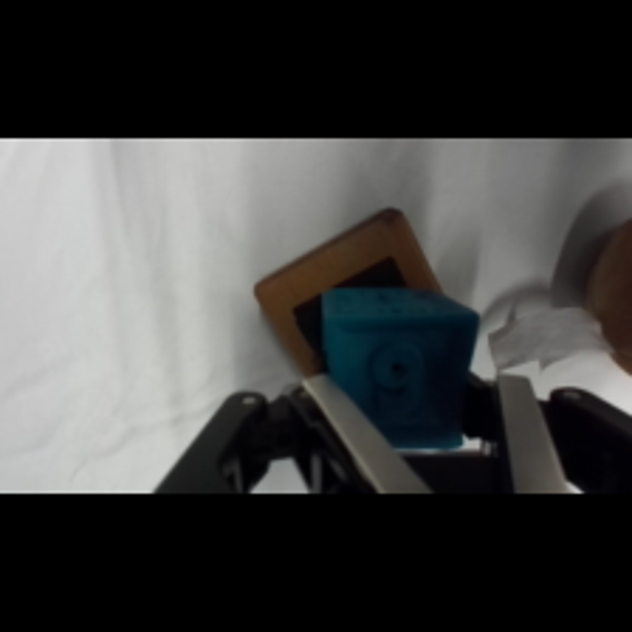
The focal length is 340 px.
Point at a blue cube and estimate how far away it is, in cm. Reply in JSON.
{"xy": [402, 356], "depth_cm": 12.4}
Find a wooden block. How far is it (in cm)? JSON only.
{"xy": [387, 235], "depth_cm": 17.1}
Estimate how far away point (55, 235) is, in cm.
21.1
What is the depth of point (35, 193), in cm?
20.6
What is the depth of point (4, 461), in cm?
24.9
